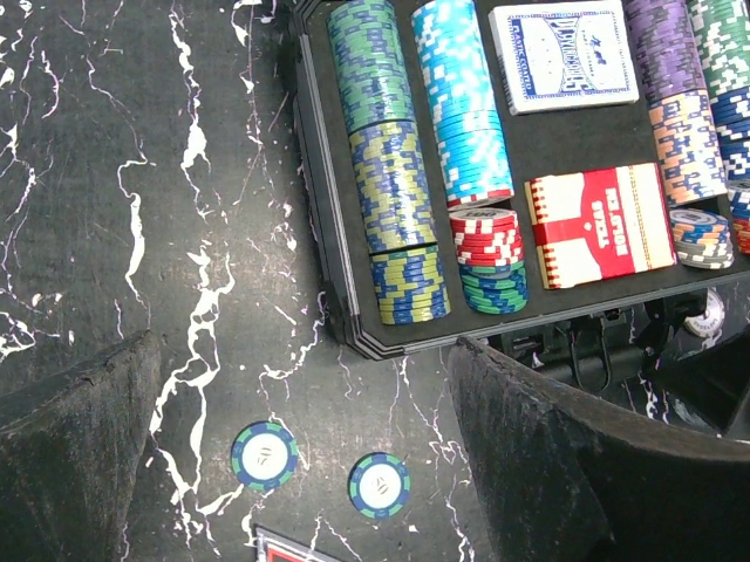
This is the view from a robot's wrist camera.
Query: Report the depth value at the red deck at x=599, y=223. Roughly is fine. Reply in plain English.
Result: Roughly 12 inches from the viewpoint.
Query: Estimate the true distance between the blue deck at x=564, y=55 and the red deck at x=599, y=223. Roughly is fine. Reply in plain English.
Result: About 4 inches.
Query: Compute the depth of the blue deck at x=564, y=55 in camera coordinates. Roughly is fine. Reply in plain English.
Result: 12 inches or so.
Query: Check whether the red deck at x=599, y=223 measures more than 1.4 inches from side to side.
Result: Yes.
